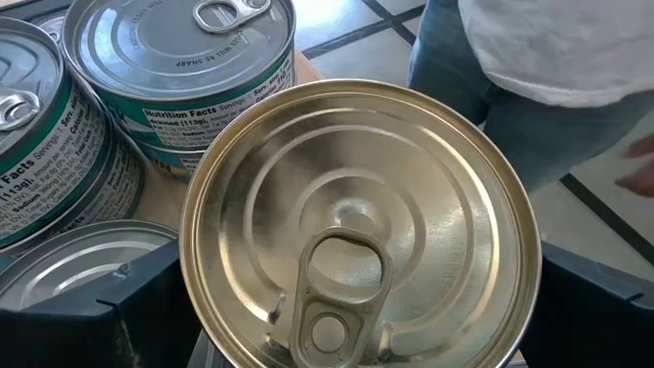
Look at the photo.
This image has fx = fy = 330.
- the tin located at (360, 234) camera distance: 3.2 inches.
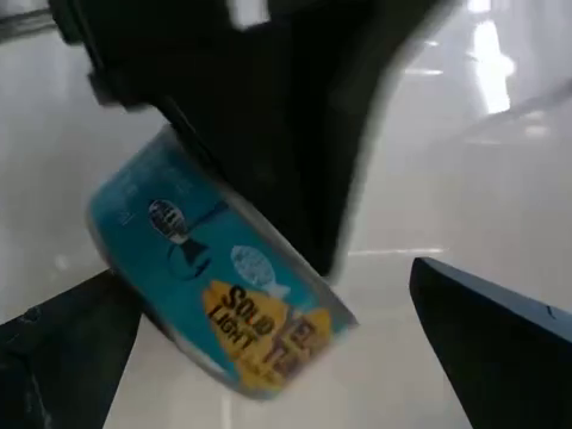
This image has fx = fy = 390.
- the teal-sided tin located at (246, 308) camera distance: 3.0 inches.
